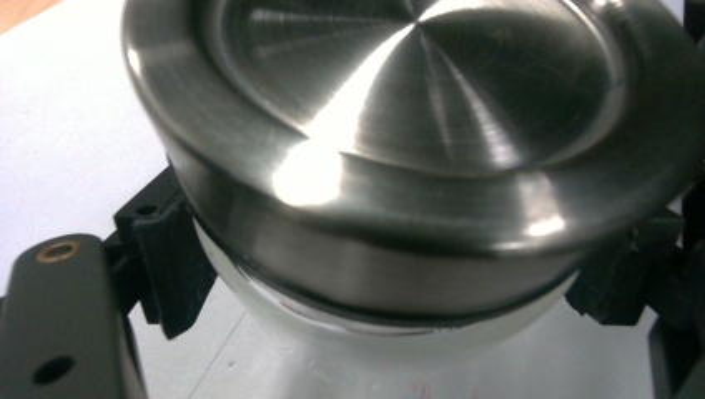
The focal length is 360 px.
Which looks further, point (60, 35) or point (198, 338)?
point (60, 35)

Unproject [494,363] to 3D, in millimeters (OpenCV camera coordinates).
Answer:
(68, 78, 171)

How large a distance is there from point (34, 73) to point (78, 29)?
0.190 ft

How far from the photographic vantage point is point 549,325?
182mm

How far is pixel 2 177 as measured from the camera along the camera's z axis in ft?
0.71

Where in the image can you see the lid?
(416, 125)

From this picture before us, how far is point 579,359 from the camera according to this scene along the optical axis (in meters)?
0.17

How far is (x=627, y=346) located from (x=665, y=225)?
15.0 centimetres

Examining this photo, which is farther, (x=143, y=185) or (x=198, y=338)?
(x=143, y=185)

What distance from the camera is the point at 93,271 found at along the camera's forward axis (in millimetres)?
63

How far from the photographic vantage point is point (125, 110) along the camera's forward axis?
250mm

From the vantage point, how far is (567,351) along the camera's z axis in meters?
0.17

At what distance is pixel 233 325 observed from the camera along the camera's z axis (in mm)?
176

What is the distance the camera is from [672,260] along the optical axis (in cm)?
6.9

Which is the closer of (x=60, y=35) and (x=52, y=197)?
(x=52, y=197)

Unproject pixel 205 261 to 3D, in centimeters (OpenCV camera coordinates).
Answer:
(-3.6, 1.5, 8.8)
